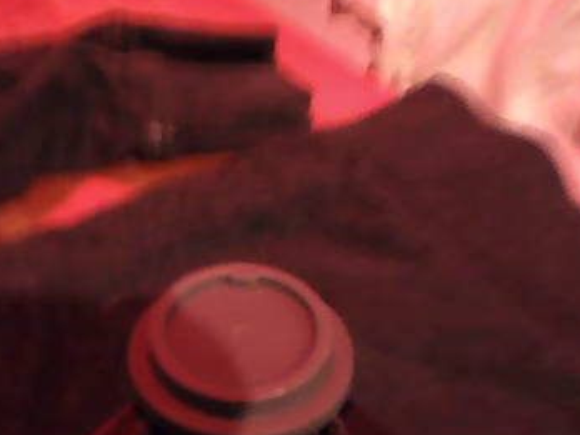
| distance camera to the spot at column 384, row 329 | 22.9cm. |
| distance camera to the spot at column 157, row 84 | 27.2cm. |
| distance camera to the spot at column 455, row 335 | 23.1cm. |
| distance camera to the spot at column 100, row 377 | 20.3cm. |
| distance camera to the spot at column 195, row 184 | 25.6cm. |
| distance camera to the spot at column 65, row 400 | 19.6cm. |
